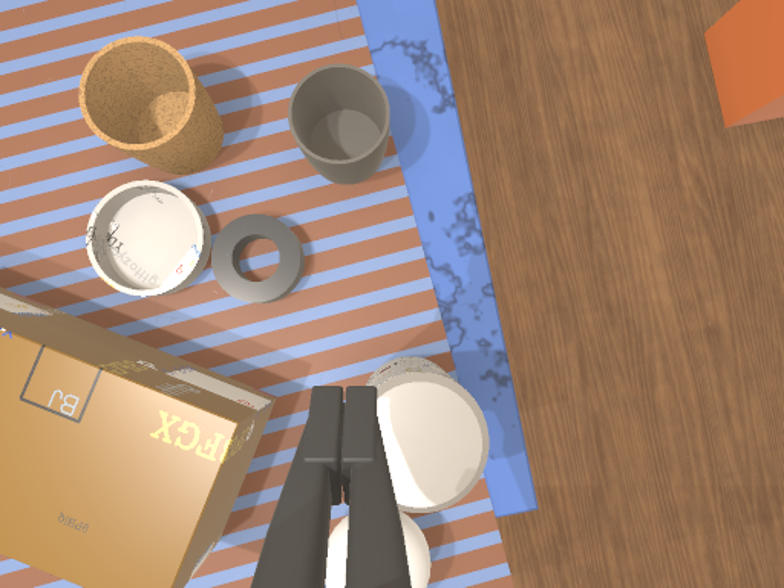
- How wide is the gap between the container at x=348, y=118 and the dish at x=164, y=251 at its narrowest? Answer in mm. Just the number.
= 81
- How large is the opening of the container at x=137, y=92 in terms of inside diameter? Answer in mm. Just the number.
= 61
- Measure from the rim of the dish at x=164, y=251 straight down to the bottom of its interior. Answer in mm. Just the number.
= 17
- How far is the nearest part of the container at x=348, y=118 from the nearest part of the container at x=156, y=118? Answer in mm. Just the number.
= 53
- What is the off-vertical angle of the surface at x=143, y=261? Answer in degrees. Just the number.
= 90
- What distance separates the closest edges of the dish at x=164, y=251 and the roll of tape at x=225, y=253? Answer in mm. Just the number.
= 6
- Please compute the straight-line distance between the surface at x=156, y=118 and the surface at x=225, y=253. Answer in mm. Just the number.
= 109
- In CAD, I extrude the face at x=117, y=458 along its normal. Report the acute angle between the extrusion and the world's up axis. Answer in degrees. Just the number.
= 0
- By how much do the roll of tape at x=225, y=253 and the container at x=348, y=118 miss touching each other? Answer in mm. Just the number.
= 42
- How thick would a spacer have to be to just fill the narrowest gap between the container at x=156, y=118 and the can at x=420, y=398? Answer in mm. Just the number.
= 182
